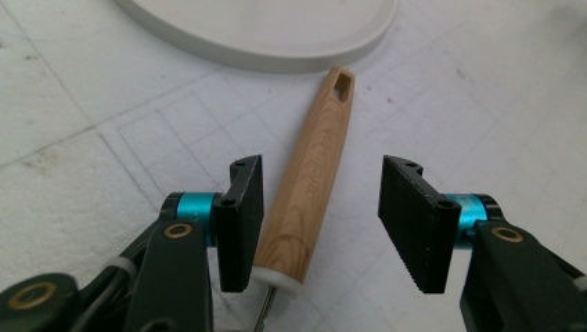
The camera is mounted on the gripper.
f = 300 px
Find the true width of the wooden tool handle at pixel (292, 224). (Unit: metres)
0.022 m

